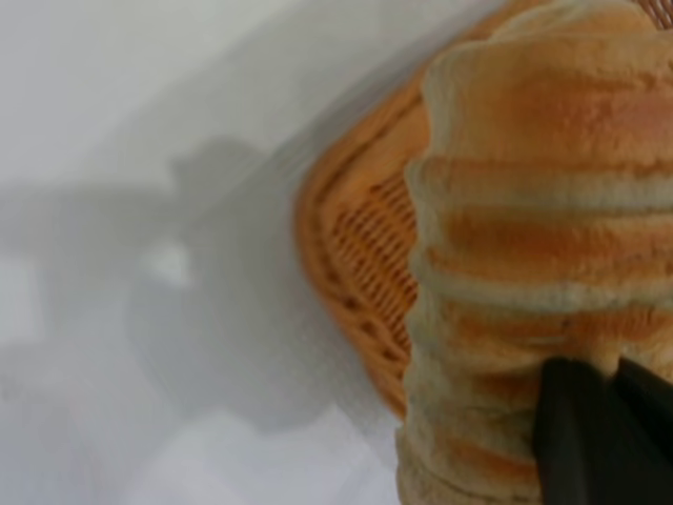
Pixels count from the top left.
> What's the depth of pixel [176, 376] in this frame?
0.326 m.
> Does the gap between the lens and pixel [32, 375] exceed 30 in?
No
